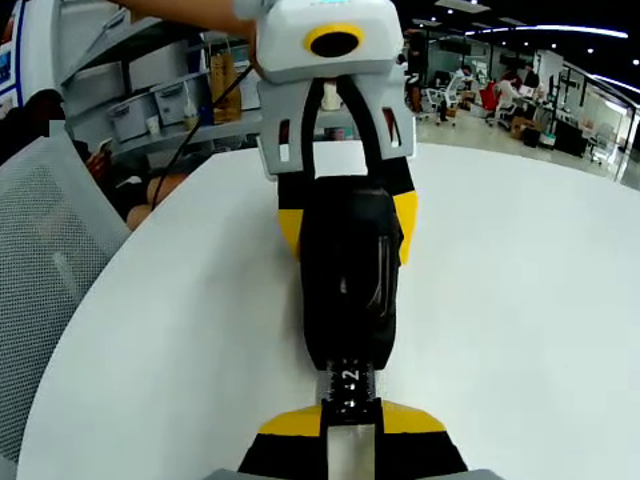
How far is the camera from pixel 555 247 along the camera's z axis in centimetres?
22.0

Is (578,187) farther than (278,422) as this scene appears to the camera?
Yes

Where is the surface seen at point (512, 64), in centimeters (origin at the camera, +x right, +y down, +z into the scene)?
(344.0, -353.3, 365.8)

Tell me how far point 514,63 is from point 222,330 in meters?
6.143

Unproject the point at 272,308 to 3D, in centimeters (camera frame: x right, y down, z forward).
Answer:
(-3.4, 4.7, 19.0)

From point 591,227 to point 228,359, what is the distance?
1.448 feet

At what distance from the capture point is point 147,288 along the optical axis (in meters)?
0.218

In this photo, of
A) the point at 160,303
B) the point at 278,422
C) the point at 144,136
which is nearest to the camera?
the point at 278,422

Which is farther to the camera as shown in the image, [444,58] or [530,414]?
[444,58]

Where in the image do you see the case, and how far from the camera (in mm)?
(347, 278), 111 mm

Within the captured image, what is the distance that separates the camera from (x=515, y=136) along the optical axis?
3384 mm

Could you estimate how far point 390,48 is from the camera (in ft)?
0.386

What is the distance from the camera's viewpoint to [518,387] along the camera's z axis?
118 mm

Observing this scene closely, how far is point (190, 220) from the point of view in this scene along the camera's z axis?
30.8 cm

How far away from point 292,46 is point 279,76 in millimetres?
25

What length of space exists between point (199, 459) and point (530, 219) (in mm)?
377

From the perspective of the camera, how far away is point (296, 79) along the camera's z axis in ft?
0.483

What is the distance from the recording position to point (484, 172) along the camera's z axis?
0.371 metres
